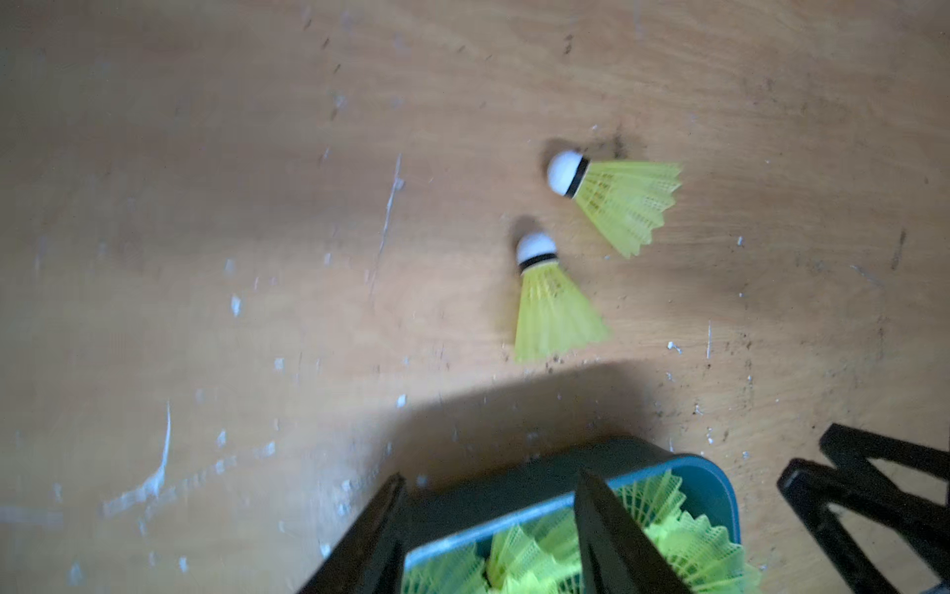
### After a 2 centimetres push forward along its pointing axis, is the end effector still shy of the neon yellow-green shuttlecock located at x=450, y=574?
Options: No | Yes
Yes

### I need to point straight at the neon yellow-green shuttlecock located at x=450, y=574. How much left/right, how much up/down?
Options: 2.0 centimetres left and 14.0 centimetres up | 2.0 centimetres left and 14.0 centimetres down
2.0 centimetres left and 14.0 centimetres down

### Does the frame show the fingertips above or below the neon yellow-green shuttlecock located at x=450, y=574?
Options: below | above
above

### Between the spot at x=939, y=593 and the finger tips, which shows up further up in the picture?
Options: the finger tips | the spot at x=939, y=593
the finger tips

